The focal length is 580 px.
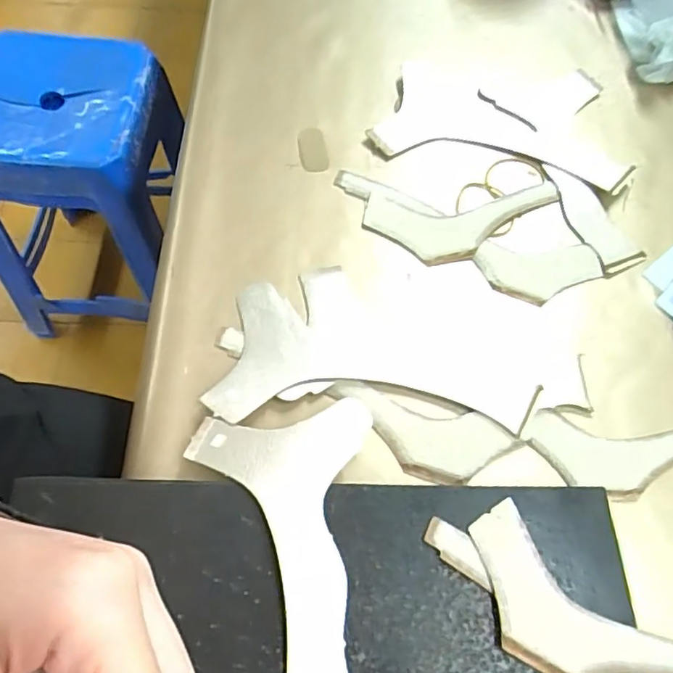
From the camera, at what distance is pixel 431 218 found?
0.40 meters

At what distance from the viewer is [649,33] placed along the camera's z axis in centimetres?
46.0

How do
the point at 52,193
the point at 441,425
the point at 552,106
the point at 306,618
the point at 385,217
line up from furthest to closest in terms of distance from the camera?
the point at 52,193 → the point at 552,106 → the point at 385,217 → the point at 441,425 → the point at 306,618

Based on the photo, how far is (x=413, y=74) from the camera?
1.509 ft

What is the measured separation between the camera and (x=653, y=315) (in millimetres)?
373

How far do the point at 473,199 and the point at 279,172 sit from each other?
13.9cm

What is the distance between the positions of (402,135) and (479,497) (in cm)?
26.8

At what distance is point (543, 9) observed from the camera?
498 mm

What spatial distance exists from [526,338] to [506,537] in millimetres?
127

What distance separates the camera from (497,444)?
0.33 meters

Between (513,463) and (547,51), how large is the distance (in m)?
0.35

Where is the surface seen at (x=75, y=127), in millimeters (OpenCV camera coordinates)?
(-352, -282, 779)

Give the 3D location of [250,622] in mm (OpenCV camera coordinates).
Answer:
(-40, 132, 265)

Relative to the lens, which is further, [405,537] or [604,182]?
[604,182]

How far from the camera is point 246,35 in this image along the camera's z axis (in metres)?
0.47

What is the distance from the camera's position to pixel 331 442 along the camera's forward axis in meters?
0.31

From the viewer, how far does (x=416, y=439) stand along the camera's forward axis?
0.33 m

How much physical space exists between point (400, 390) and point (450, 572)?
10.4 centimetres

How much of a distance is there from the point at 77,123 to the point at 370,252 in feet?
1.94

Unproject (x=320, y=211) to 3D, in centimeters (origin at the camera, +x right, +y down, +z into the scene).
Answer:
(-1.1, -8.6, 39.8)

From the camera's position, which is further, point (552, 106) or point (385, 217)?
point (552, 106)

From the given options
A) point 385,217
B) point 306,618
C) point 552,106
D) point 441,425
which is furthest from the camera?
point 552,106

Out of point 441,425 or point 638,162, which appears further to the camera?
point 638,162
